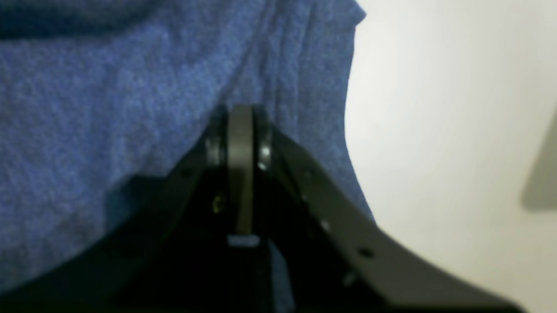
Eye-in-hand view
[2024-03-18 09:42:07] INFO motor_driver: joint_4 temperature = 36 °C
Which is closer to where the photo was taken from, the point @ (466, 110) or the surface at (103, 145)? the surface at (103, 145)
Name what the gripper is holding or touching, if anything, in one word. Fabric
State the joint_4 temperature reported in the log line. 36 °C
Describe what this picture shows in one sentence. A close-up of dark gripper fingers over a rumpled blue-grey piece of fabric lying on a pale surface.
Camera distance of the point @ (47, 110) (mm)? 95 millimeters
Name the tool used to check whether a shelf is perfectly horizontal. A spirit level
